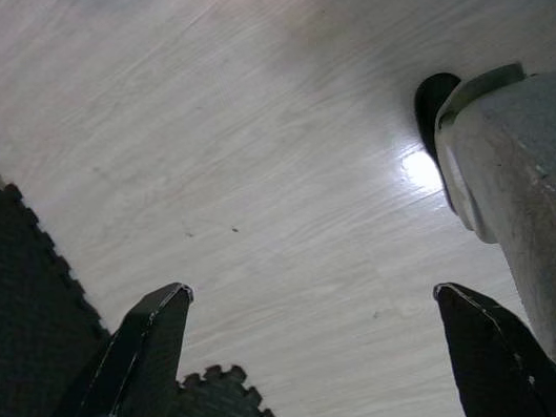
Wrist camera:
(1) the depth at point 312,292? I need it in inches.
Solution: 24.7
(2) Find the distance between the black foam mat at 9,320 and the camera. I need it in inches.
Solution: 26.2
(3) What's the z-distance of point 16,322 from the camera? I need it in inches.
Solution: 26.4
(4) Check: point 234,184 nearer than 38 in to camera?
Solution: Yes
(5) How far is point 211,179 from where the picture was taken? I need it in inches.
Solution: 24.4
